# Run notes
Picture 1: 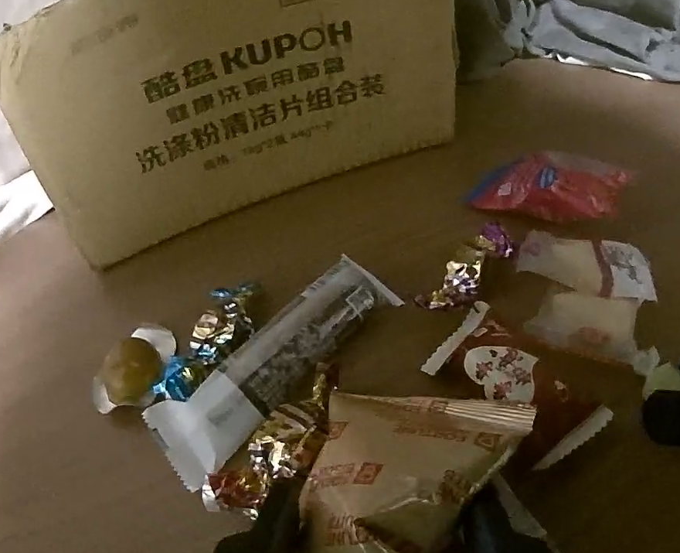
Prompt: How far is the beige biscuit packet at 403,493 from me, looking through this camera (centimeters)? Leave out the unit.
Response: 9.3

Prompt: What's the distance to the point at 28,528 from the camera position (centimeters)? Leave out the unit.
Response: 14.1

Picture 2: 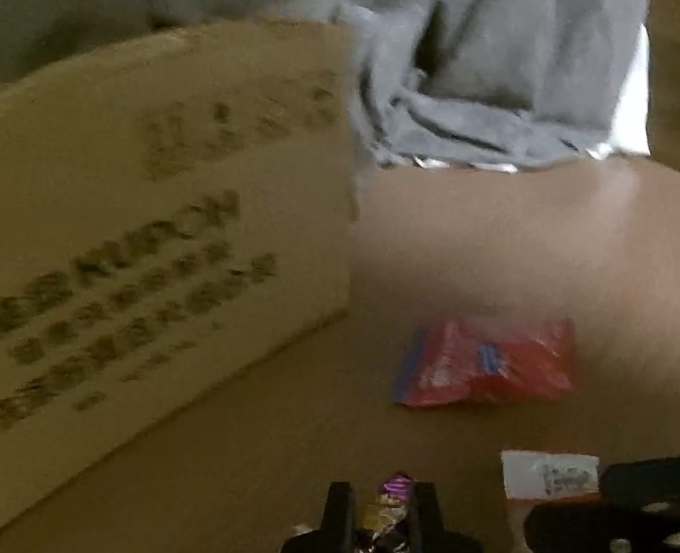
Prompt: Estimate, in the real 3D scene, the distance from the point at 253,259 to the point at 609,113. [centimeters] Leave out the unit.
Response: 49.3

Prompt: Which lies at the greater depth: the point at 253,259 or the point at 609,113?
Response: point at 609,113

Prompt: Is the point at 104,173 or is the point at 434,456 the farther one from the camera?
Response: point at 434,456

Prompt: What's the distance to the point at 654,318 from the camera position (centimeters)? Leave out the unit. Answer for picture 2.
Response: 25.0

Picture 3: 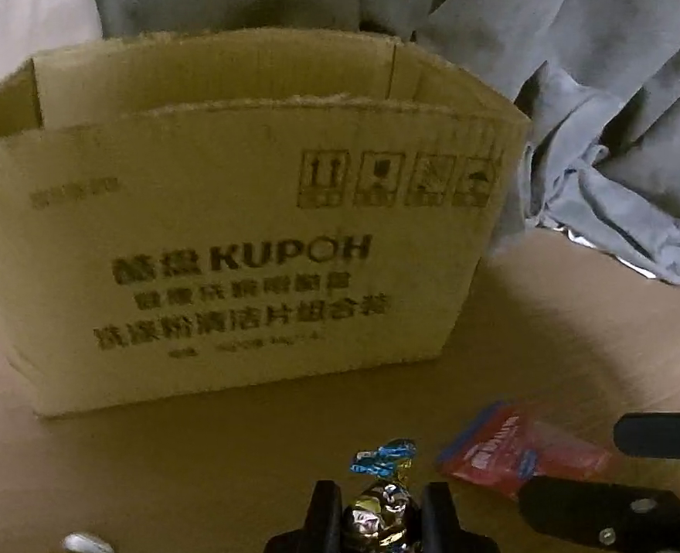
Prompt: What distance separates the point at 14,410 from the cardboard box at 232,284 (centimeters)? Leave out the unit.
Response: 15.0

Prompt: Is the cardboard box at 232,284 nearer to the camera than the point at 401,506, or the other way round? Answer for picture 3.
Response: point at 401,506

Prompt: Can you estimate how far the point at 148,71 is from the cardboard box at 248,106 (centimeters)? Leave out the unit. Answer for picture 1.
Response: 5.4

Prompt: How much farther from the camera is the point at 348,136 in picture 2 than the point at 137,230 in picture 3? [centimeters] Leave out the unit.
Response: 3.9

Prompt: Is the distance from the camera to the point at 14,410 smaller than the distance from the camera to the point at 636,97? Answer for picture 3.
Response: yes

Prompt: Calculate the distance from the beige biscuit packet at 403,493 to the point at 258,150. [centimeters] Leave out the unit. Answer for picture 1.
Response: 19.8

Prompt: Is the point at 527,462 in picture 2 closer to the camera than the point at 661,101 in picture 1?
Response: yes

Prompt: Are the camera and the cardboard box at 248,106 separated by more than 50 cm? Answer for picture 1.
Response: no

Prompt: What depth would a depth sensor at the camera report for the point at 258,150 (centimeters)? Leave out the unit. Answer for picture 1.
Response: 24.5

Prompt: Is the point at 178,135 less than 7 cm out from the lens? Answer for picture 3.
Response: no

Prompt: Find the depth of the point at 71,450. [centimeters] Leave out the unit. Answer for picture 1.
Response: 16.6

